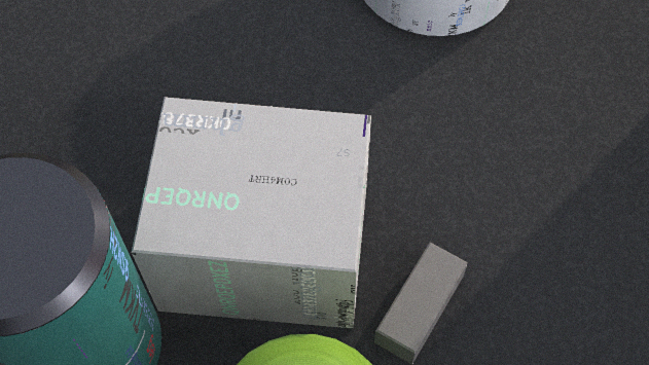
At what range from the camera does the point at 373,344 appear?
0.437 m

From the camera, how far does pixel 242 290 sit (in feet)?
1.346

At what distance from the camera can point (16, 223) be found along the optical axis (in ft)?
1.085

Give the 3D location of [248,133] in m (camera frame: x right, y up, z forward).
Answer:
(-0.031, 0.020, 0.408)

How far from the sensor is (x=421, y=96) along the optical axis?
496 millimetres

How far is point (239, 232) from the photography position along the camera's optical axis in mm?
387

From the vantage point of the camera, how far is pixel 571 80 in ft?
1.639

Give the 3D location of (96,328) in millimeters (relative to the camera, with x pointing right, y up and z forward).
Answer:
(-79, -51, 347)

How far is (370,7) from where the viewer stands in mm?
513

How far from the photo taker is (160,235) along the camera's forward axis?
0.387 metres

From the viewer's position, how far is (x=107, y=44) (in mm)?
511
